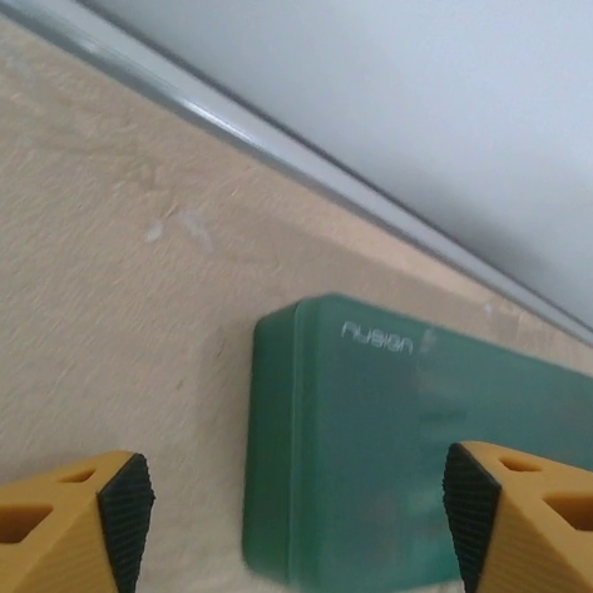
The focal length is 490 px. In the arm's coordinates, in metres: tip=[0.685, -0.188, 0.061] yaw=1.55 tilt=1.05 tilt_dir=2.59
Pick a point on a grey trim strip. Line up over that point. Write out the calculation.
Grey trim strip: pixel (52, 15)
Spot straight below the gripper: (207, 470)
Error right in the image ≈ -0.055 m
Error up in the image ≈ 0.107 m
Image right, in the arm's axes = (cos(yaw), sin(yaw)) = (cos(1.55), sin(1.55)) = (0.021, 1.000)
Image up, in the arm's axes = (-sin(yaw), cos(yaw)) = (-1.000, 0.021)
Move = error right * image right + error up * image up = -0.055 * (0.021, 1.000) + 0.107 * (-1.000, 0.021) = (-0.108, -0.053) m
New position = tip + move = (0.685, -0.188) + (-0.108, -0.053) = (0.577, -0.241) m
Length of the move = sqrt((-0.108)^2 + (-0.053)^2) = 0.120 m
Lined up before the move (within 0.02 m)? 0.120 >= 0.02, so no
